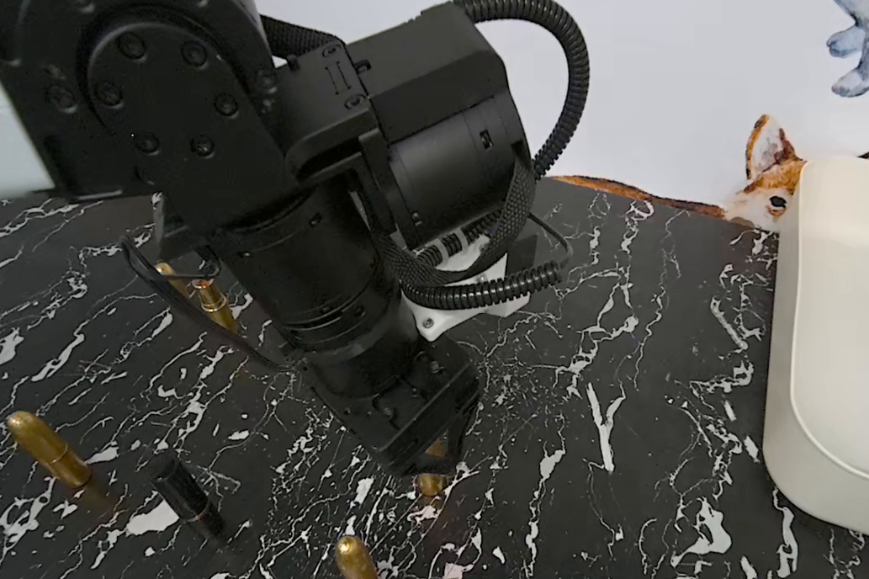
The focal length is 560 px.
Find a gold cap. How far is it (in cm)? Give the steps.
Pixel: (31, 432)
Opposite edges: (12, 414), (85, 484)
Span in pixels = √((85 - 12)² + (484 - 414)²) = 101 px
True span ≈ 6.8 cm
Depth = focal length · true span / span in pixels = 560 · 6.8 / 101 = 37.7 cm
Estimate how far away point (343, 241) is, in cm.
21.3
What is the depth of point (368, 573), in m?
0.341
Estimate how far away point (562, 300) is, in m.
0.535
